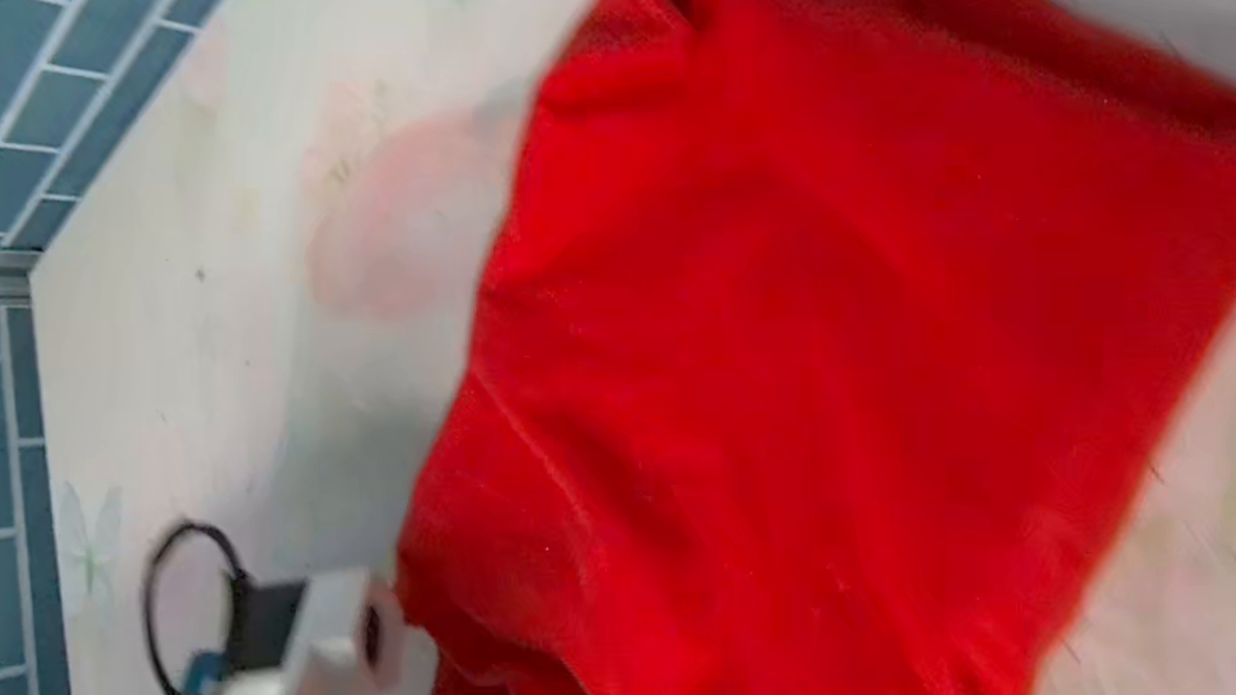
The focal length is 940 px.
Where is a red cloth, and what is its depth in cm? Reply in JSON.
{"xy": [817, 325], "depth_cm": 25.8}
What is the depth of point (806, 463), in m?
0.257
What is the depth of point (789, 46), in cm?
25.9
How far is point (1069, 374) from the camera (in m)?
0.218
